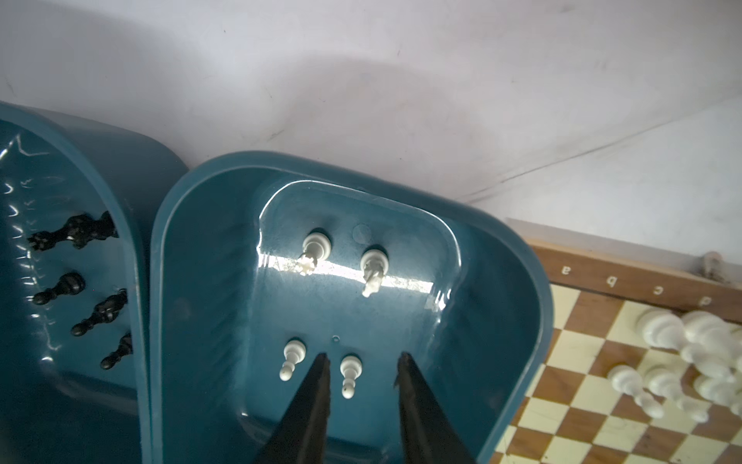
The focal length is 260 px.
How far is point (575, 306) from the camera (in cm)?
15.0
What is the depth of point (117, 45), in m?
0.148
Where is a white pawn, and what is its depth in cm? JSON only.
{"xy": [624, 379], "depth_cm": 15.3}
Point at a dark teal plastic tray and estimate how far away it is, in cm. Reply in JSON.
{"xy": [460, 308], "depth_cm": 16.2}
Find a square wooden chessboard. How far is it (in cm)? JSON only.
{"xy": [576, 422], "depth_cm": 17.2}
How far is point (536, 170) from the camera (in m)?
0.146
